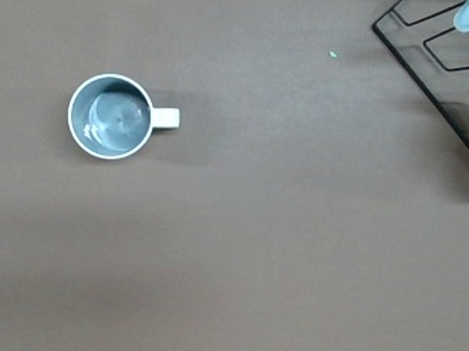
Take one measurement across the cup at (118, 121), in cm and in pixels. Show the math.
Real size ≈ 9.7 cm
Opposite edges: (75, 92), (146, 141)
Size in pixels = √((146 - 75)² + (141 - 92)²) = 86 px
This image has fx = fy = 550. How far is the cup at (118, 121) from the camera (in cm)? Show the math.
Depth = focal length × real size / size in pixels = 550 × 9.7 / 86 = 62.0 cm
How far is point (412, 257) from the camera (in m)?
0.643
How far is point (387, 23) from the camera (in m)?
0.609
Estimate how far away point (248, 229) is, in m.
0.643
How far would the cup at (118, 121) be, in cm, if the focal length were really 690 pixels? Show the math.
Depth = focal length × real size / size in pixels = 690 × 9.7 / 86 = 77.8 cm
